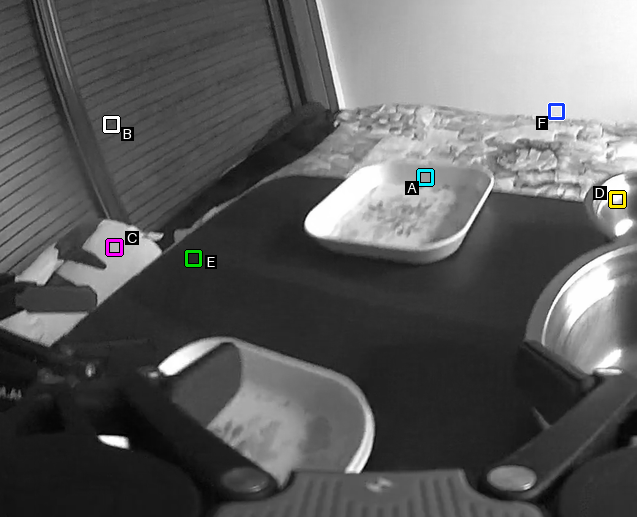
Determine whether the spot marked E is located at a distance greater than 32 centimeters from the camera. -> yep
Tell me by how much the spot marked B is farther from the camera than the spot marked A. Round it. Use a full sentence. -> Seen from the camera, the spot marked B lies further off than the spot marked A by about 44 centimeters.
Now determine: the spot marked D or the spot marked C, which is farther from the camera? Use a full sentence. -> Between the spot marked D and the spot marked C, the one lying at greater depth is the spot marked C.
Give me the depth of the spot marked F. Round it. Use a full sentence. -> Looking through the camera, the spot marked F is about 181 centimeters away.
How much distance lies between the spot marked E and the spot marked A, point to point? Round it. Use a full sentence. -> A straight line from the spot marked E to the spot marked A would be 25 centimeters long.
